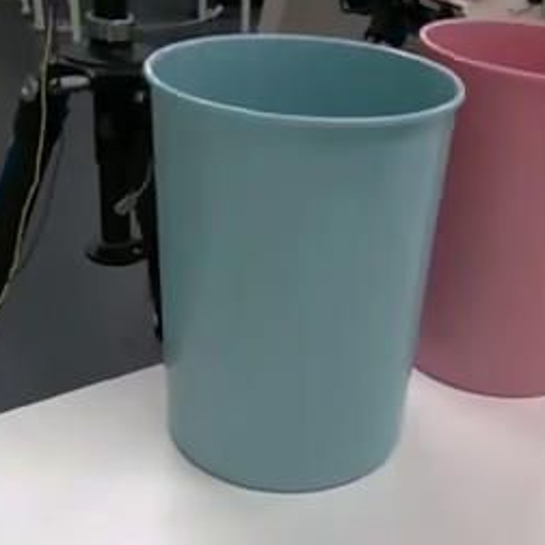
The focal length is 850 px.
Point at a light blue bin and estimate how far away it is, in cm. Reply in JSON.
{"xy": [297, 215], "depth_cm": 39.4}
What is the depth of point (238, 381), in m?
0.45
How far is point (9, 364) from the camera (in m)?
2.06
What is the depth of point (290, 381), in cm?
44.7
